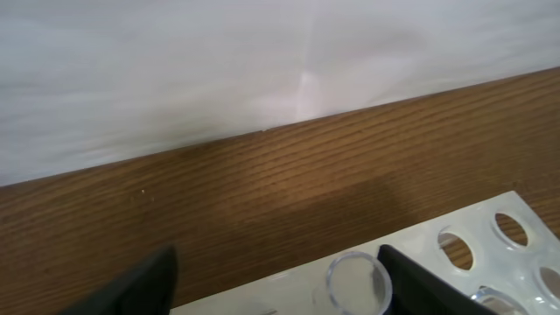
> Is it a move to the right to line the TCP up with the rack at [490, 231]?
Yep
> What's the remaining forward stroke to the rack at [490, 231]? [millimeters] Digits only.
32
